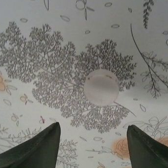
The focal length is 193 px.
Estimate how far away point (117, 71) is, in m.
0.16
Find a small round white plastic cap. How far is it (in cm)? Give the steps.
Location: (101, 86)
Opposite edges: (83, 87), (118, 87)
Size in pixels = 118 − 83 = 35 px
Actual size ≈ 3.1 cm
Distance from the camera = focal length × actual size ÷ size in pixels = 193 × 3.1 ÷ 35 = 17.1 cm
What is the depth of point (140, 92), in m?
0.17
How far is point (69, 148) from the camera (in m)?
0.21
